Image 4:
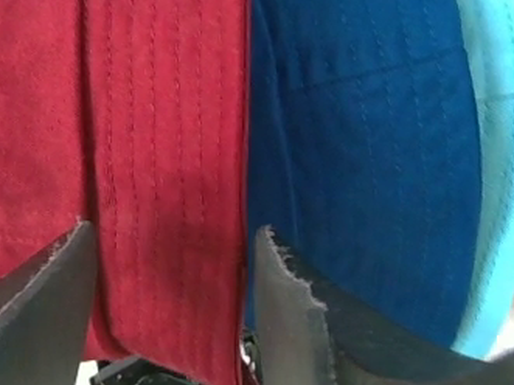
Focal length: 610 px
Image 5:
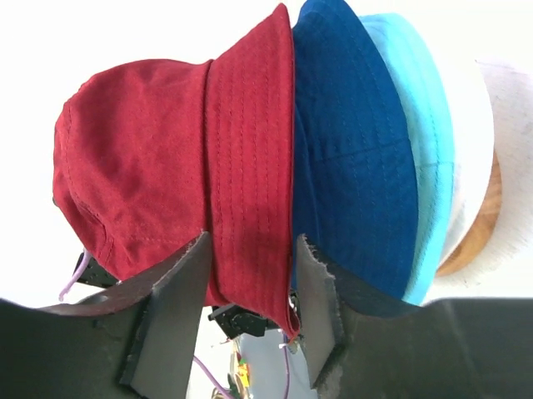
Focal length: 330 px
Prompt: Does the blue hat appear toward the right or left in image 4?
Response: Right.

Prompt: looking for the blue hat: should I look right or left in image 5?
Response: Right.

